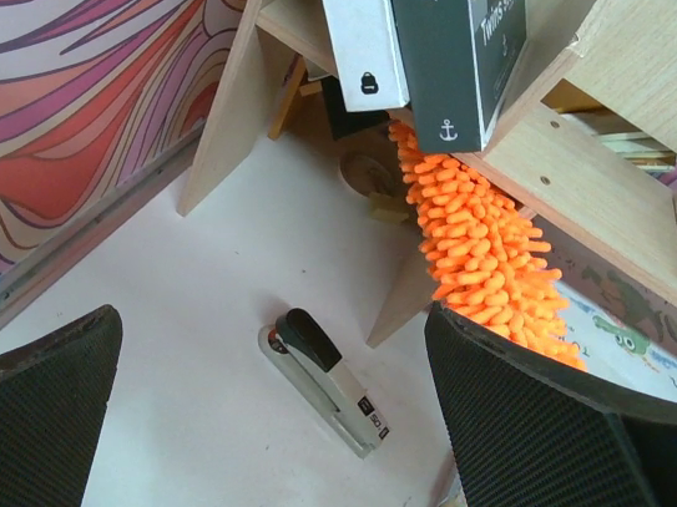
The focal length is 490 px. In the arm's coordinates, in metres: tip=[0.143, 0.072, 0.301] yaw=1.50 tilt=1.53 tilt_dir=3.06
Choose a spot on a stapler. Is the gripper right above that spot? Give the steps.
Stapler: at (296, 344)
Going straight down, the gripper lands at: (135, 500)
Offset right in the picture ≈ 0.115 m
Offset up in the picture ≈ 0.130 m
Picture right, in the arm's axes = (cos(yaw), sin(yaw)) = (cos(1.50), sin(1.50)) = (0.071, 0.997)
Picture up, in the arm's axes = (-sin(yaw), cos(yaw)) = (-0.997, 0.071)
Move = offset right * picture right + offset up * picture up = 0.115 * (0.071, 0.997) + 0.130 * (-0.997, 0.071) = (-0.121, 0.124) m
New position = tip + move = (0.143, 0.072) + (-0.121, 0.124) = (0.022, 0.196) m
Length of the move = sqrt((-0.121)^2 + 0.124^2) = 0.173 m
Lined up (within 0.02 m)? 0.173 >= 0.02, so no
